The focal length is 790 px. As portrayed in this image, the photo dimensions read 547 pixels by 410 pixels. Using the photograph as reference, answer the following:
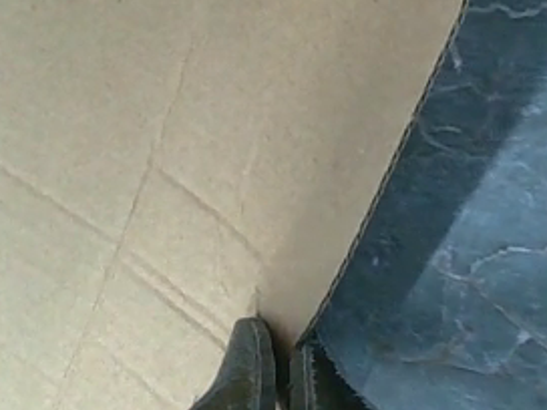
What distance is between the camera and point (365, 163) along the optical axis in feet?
0.47

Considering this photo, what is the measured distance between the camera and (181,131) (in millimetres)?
159

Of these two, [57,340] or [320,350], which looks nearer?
[320,350]

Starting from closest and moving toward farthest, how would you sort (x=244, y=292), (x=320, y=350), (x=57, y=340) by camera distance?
(x=320, y=350), (x=244, y=292), (x=57, y=340)

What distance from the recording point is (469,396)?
142 mm

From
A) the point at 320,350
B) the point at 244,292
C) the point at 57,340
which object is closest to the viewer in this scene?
the point at 320,350

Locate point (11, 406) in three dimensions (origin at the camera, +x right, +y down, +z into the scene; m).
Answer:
(-0.062, 0.048, 0.185)

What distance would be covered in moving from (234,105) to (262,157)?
0.01 m

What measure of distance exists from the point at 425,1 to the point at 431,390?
0.07 m

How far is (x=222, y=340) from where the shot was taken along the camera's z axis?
6.32 inches

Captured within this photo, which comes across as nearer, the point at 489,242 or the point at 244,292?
the point at 489,242

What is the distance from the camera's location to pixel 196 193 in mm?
159

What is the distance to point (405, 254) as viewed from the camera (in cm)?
14.4

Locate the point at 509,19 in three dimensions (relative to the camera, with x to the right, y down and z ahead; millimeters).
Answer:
(40, -31, 132)

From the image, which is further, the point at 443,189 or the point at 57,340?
the point at 57,340

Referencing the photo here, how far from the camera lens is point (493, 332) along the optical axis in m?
0.14

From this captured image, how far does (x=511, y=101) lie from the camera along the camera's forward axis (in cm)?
13.3

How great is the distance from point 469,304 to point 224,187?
2.06 inches

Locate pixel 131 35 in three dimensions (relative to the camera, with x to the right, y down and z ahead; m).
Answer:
(-0.029, -0.034, 0.162)

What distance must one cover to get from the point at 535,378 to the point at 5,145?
12.3cm

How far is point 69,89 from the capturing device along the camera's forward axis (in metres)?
0.17

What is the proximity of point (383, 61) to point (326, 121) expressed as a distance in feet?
0.05
